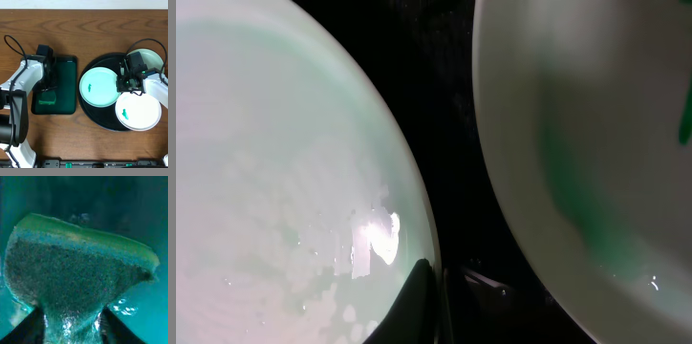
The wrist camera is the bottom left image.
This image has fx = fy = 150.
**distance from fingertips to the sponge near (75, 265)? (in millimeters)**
38 mm

